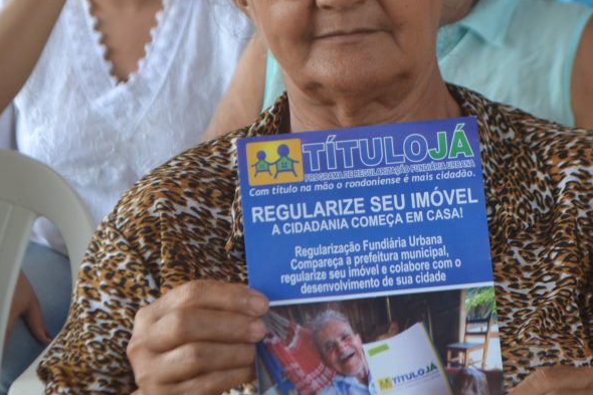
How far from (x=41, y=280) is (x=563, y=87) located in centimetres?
105

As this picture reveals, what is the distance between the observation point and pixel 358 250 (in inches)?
50.6

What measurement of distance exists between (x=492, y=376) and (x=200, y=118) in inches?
64.4

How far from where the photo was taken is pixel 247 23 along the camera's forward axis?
278 cm

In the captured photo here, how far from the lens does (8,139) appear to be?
2.94m

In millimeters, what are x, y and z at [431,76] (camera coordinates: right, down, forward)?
(162, -144, 1651)

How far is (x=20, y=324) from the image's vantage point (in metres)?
2.55

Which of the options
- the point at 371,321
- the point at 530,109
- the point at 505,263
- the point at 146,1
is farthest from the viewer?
the point at 146,1

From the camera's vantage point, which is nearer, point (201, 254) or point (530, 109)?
point (201, 254)

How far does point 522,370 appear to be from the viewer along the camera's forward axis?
4.87 feet

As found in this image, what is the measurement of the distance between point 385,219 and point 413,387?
0.51ft

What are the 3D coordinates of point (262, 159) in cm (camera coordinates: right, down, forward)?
(-3, -4, 131)

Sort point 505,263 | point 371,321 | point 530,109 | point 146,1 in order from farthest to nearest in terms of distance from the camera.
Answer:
point 146,1, point 530,109, point 505,263, point 371,321

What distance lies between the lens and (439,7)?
1665 mm

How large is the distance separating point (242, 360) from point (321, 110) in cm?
44

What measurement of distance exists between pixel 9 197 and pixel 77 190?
48cm

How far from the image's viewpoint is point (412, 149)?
1313 millimetres

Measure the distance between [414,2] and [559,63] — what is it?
76 cm

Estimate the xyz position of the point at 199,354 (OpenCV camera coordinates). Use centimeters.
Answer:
(-9, 14, 129)

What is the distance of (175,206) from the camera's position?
1584 millimetres

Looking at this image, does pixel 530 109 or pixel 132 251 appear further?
pixel 530 109

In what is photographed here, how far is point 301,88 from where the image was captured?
161 centimetres

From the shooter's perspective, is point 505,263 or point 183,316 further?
point 505,263
